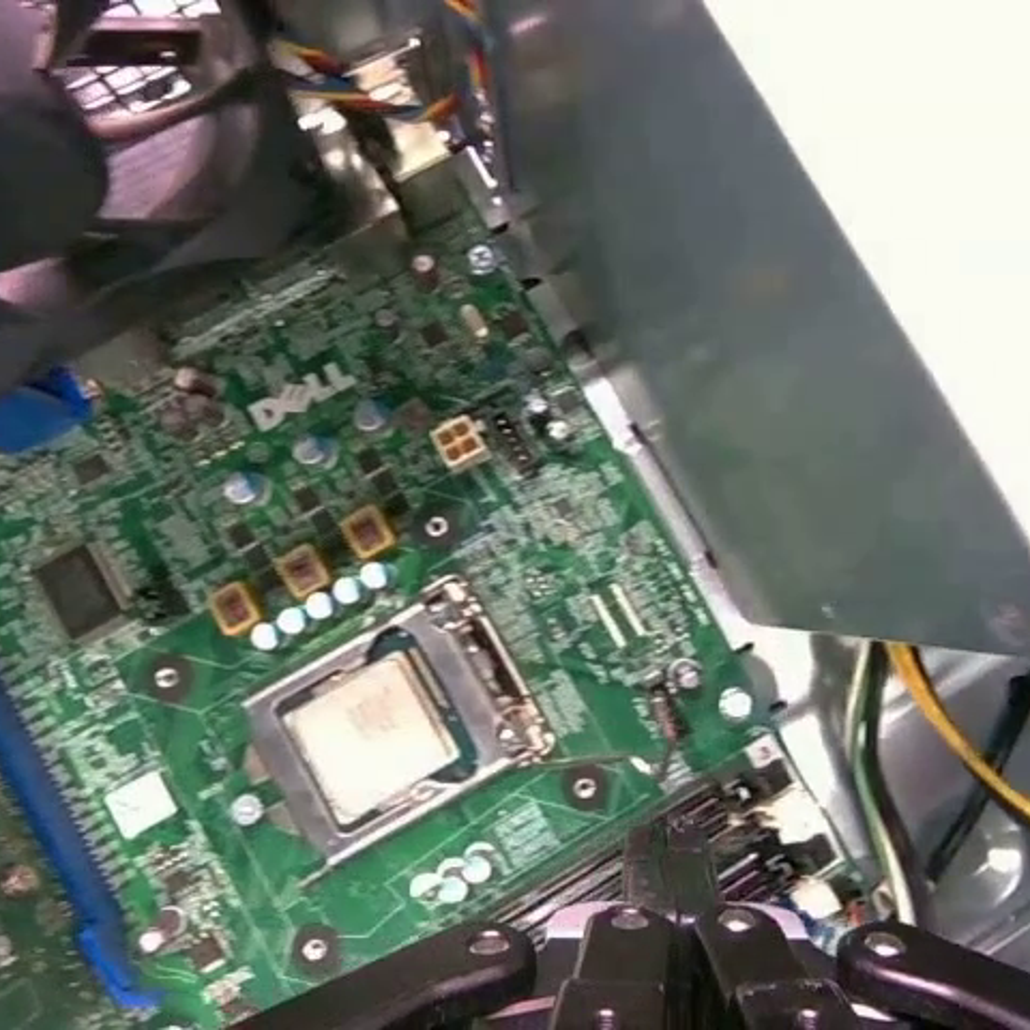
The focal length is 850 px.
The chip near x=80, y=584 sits 0.21 meters from the camera.
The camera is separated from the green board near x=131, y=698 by 0.21 meters.
